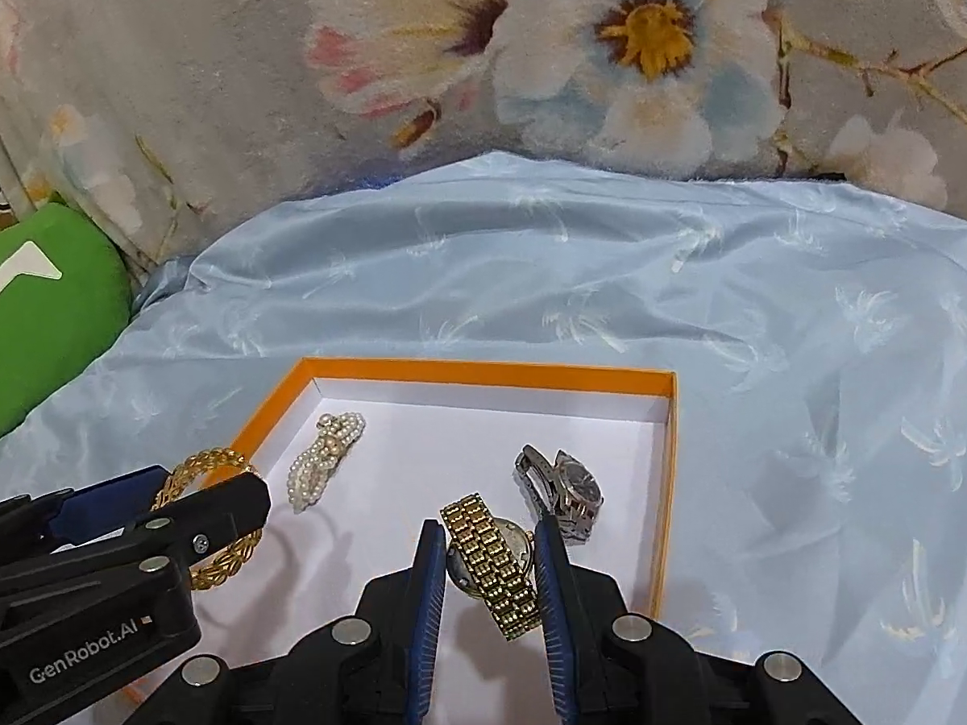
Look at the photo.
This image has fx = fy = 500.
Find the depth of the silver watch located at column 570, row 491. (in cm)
19.3 centimeters.

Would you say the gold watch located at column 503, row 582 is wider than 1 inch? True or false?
False.

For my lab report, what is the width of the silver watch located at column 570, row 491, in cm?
2.7 centimeters.

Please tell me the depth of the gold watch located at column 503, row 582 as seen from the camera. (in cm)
11.6 centimeters.

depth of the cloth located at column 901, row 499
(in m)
0.158 meters.

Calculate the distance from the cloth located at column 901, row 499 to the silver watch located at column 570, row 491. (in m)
0.149 meters.

